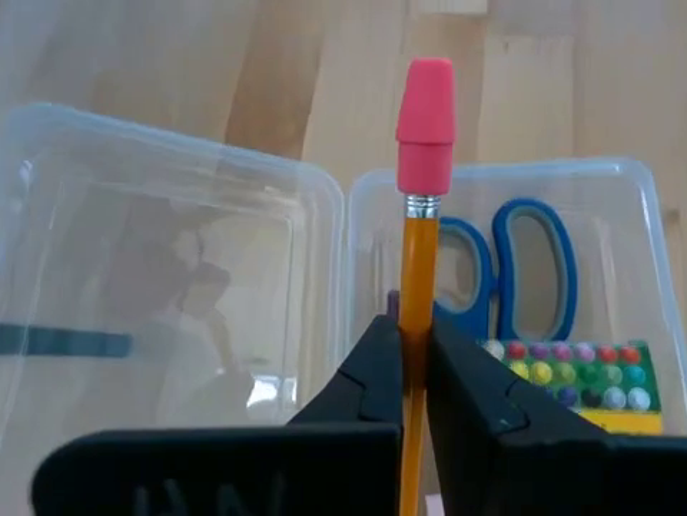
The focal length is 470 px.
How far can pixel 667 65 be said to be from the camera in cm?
23.5

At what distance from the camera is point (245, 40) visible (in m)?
0.300

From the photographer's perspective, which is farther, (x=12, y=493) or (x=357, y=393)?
(x=12, y=493)

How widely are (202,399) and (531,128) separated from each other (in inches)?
8.53

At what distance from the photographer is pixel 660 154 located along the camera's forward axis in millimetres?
220

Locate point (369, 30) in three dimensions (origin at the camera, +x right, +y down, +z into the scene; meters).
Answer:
(0.017, -0.139, 0.283)

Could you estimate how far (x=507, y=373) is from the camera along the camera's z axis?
0.244 feet

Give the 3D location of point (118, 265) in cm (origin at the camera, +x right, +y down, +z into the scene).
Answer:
(-12.4, 0.4, 26.4)

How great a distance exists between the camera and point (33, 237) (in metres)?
0.283

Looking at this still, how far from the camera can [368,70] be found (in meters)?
0.272

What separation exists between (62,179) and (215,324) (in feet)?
0.468

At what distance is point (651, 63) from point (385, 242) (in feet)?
0.570

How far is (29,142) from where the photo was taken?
30.9 cm

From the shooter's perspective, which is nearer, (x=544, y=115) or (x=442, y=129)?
(x=442, y=129)

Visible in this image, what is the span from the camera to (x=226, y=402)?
0.745ft

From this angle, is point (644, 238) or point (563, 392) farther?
point (644, 238)

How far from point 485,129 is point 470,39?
63mm

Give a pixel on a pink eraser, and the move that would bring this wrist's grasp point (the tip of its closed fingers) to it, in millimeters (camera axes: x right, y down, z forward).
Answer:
(425, 105), offset (-2, -49, -22)
